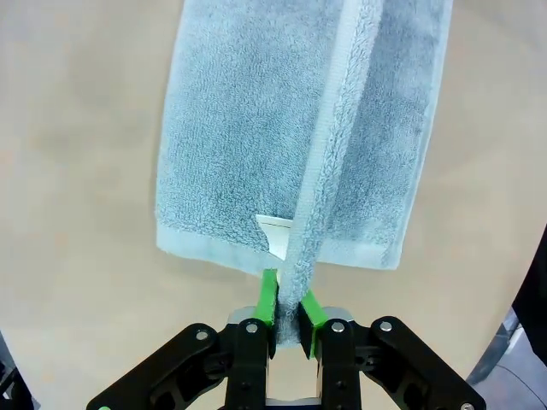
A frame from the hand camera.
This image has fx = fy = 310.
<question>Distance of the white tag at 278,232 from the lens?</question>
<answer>The camera is 209 millimeters from the white tag at 278,232.</answer>
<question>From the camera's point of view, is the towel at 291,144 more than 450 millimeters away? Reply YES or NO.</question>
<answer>NO</answer>
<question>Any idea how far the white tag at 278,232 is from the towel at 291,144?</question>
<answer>Just about 60 millimeters.</answer>
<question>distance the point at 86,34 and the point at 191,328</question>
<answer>I get 217 millimeters.</answer>
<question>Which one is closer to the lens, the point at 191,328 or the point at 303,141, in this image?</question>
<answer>The point at 191,328 is closest.</answer>
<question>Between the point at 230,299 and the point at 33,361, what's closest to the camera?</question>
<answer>The point at 230,299 is the nearer one.</answer>
